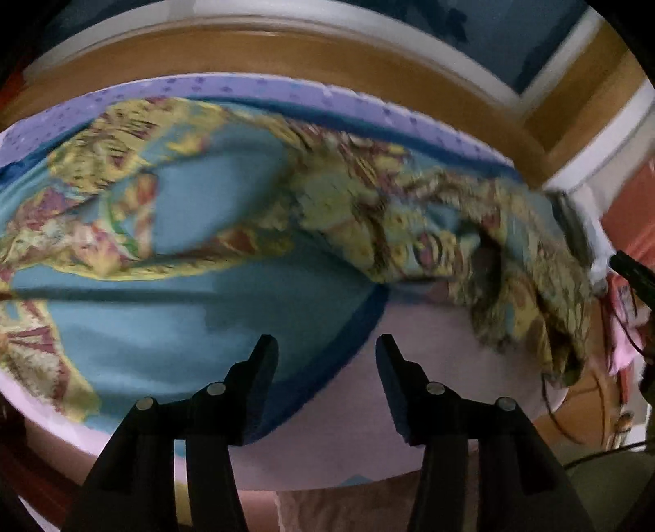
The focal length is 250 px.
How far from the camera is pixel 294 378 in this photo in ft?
0.431

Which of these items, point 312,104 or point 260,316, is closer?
point 260,316

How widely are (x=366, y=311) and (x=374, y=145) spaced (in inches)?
5.90

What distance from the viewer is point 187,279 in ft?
0.412

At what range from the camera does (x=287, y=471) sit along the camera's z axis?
0.108 m

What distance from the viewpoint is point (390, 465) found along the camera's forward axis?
0.412ft

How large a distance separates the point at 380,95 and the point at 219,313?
1.048 ft

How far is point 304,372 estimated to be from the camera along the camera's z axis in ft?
0.440

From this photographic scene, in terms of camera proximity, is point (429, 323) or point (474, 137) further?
point (474, 137)

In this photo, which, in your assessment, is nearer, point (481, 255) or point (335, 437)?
point (335, 437)

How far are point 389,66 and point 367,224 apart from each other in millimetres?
277

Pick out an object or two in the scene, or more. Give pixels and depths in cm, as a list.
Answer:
- lilac sheet (430,351): 16.2 cm
- teal garment (229,310): 12.9 cm

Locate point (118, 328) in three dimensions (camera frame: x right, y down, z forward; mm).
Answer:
(-117, 33, 102)

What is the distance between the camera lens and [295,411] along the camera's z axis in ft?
0.416

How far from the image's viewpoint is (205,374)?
0.376ft

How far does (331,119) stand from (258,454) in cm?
27.3

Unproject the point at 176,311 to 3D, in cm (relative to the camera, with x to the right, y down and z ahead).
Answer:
(-8.2, 2.3, 11.9)

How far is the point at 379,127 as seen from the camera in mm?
227
